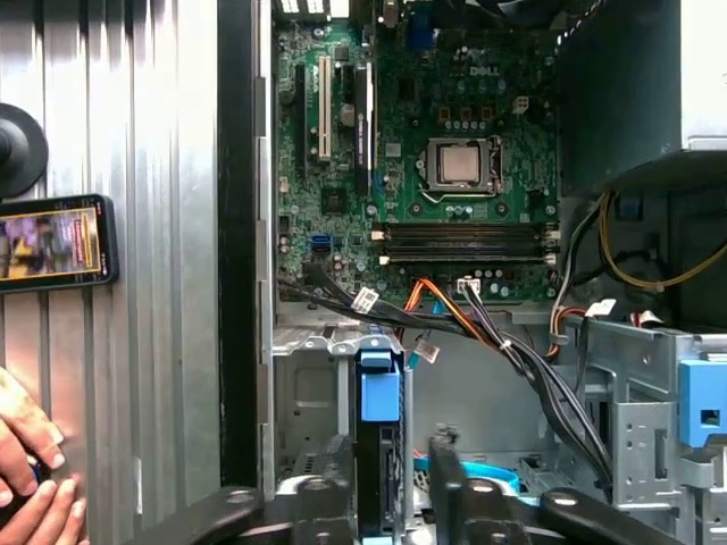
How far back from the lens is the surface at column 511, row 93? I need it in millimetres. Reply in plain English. The surface at column 511, row 93 appears at a camera distance of 390 mm.
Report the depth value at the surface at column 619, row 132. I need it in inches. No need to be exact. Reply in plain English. From the viewpoint of this photo, the surface at column 619, row 132 is 12 in away.
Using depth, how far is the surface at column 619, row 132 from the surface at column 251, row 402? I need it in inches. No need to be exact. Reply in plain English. Between the surface at column 619, row 132 and the surface at column 251, row 402, the distance is 12 in.
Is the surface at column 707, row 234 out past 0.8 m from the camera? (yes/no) No
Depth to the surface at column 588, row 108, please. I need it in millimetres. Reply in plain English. The z-distance from the camera to the surface at column 588, row 108 is 353 mm.
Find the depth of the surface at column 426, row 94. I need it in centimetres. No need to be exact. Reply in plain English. Seen from the camera, the surface at column 426, row 94 lies at a depth of 39 cm.
